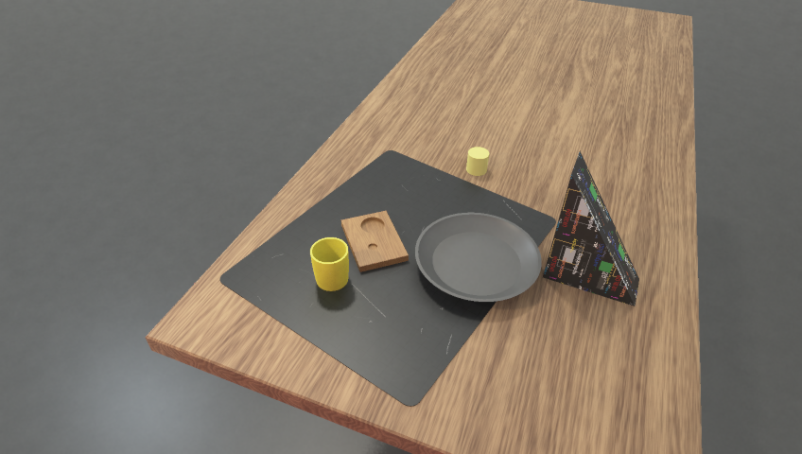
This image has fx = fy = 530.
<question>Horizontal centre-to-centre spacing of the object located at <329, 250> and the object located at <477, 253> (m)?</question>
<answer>0.18 meters</answer>
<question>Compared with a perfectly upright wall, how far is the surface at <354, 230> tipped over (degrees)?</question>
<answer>90°</answer>
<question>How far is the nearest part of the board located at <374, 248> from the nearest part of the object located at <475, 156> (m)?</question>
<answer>0.16 meters</answer>
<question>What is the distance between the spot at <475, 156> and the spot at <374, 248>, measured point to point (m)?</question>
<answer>0.23 meters</answer>
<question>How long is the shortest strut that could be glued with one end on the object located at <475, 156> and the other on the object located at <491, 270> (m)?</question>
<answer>0.11 meters</answer>
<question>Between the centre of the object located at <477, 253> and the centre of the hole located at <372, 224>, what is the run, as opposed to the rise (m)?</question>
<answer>0.15 meters</answer>
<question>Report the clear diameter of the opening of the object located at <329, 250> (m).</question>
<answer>0.04 meters</answer>
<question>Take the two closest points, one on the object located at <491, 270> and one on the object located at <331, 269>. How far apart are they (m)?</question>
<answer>0.08 meters</answer>
